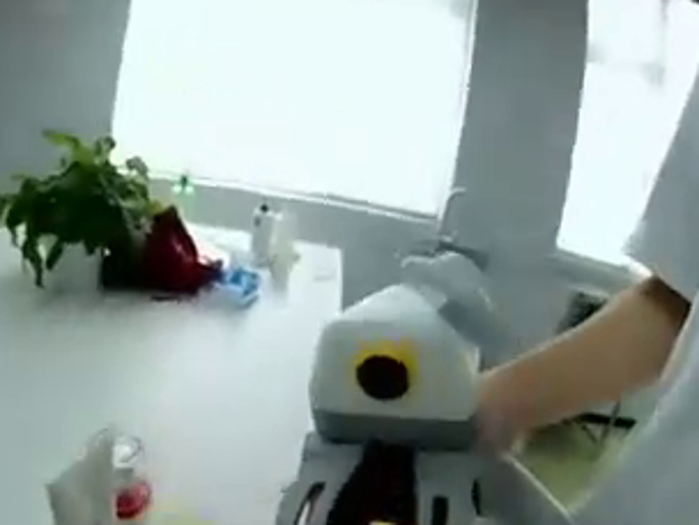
> Quick one: depth of the potted plant at x=81, y=206, in cm? Just the number.
87
> What's the z-distance of the surface at x=631, y=192 from the camera, in cm? Just the number.
248
> Is the surface at x=44, y=510 further away from the camera than the surface at x=596, y=132?
No
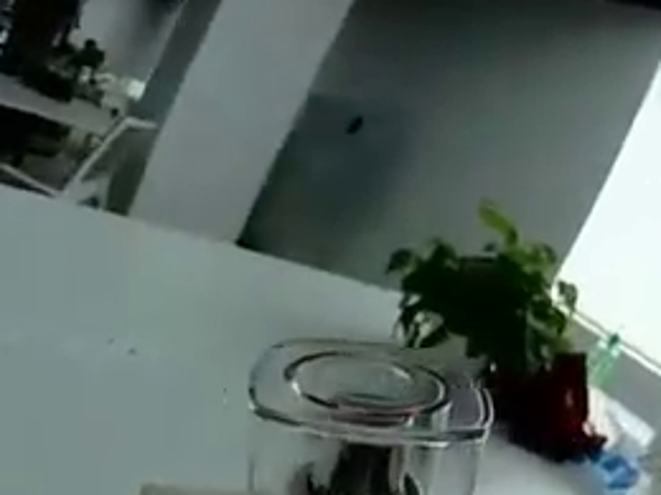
> Quick one: depth of the potted plant at x=481, y=298, in cm? Just the number.
95
> What's the z-distance of the surface at x=453, y=72 from the camera, in cm? Just the number.
318
> Is the surface at x=446, y=458 further away from the camera than the surface at x=169, y=135?
No
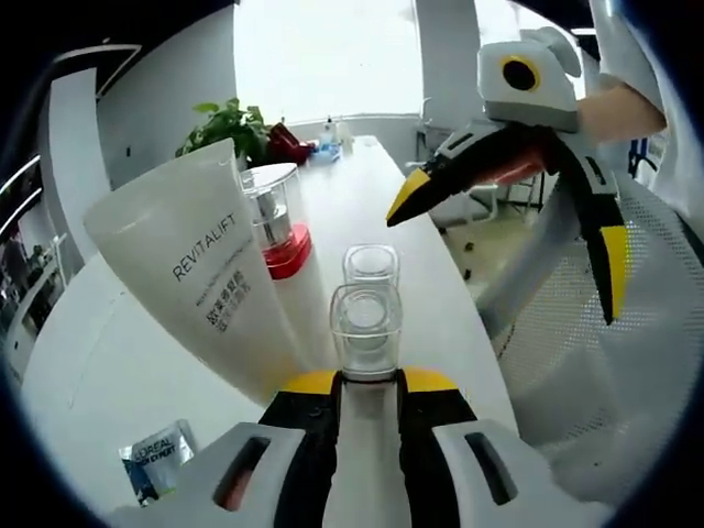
> Quick one: depth of the surface at x=408, y=394, in cm? Just the number.
8
> What's the z-distance of the red-collared pump bottle at x=281, y=238 from the camera, in cm? Just the number.
11
> Is the surface at x=352, y=97 further away from the camera than the white Revitalift tube at x=202, y=275?
Yes
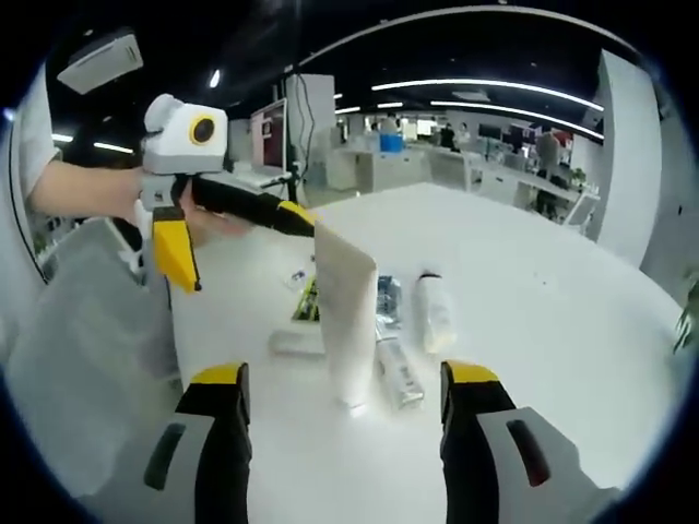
> Quick one: depth of the slim tube at x=399, y=371, in cm? Just the number.
21
> What's the z-distance of the white squeeze tube at x=347, y=311 from the camera, in cm? Just the number.
12
> Is the surface at x=364, y=243 further away from the camera than the white bottle at x=436, y=311?
Yes
